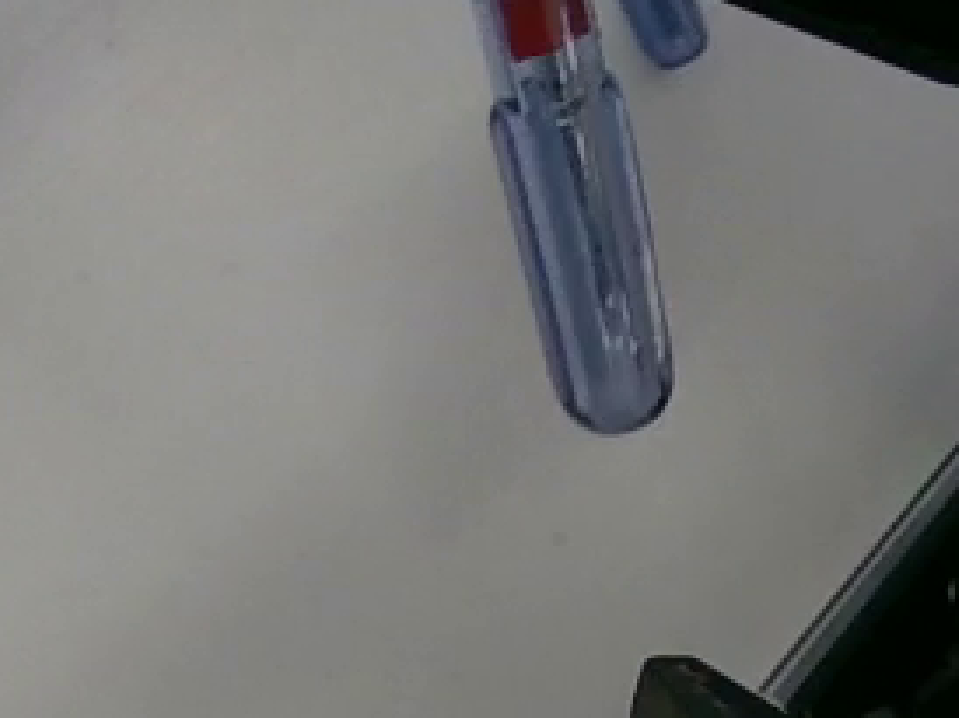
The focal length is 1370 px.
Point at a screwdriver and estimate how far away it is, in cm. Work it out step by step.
Position in the image: (565, 145)
Edge pixels: (504, 191), (636, 159)
Apparent size = √((636 − 504)² + (191 − 159)²) = 136 px
Physical size ≈ 2.1 cm
Distance = focal length × physical size ÷ apparent size = 1370 × 2.1 ÷ 136 = 21.2 cm
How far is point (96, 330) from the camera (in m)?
0.361
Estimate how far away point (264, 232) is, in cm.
38.2
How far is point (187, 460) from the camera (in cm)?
37.2
